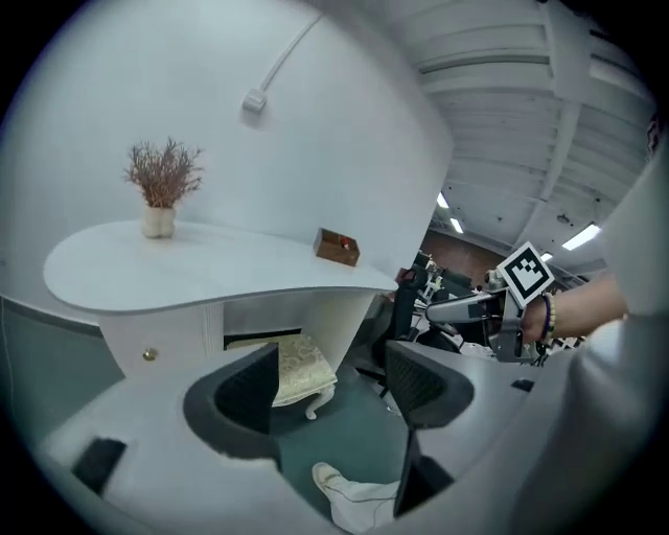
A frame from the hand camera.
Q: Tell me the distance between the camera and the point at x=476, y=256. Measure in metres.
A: Approximately 4.134 m.
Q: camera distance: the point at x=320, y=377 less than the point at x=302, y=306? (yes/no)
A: Yes.
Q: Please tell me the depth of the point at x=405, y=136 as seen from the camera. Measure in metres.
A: Approximately 1.021 m.
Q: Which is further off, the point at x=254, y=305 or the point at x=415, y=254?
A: The point at x=415, y=254.
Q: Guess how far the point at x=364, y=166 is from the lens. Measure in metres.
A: Approximately 0.952 m.
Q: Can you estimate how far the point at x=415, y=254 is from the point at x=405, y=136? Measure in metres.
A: Approximately 1.319 m.
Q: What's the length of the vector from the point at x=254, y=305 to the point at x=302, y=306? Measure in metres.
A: Approximately 0.350 m.
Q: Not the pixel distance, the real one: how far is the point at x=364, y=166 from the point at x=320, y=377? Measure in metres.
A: Approximately 1.187 m.
